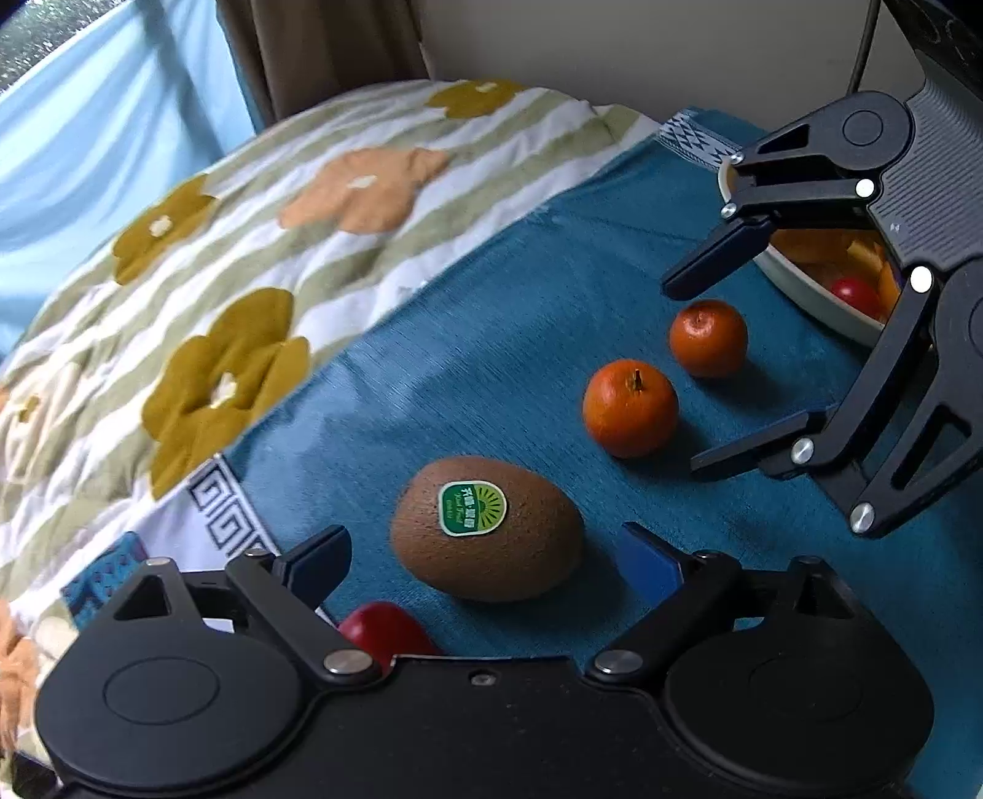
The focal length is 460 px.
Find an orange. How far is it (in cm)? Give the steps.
Pixel: (630, 401)
Opposite edges: (602, 367), (656, 448)
Apparent size = sqrt((656 - 602)^2 + (448 - 367)^2) = 97 px
Physical size: about 3.8 cm
Distance = focal length * physical size / apparent size = 460 * 3.8 / 97 = 18.0 cm
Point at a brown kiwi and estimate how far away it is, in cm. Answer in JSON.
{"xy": [534, 547], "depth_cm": 13.3}
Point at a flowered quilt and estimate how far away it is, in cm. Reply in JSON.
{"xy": [237, 284], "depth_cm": 55.9}
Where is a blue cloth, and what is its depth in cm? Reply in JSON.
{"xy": [486, 364], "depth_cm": 21.4}
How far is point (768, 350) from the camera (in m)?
0.20
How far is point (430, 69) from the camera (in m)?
1.10
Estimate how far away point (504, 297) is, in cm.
23.4
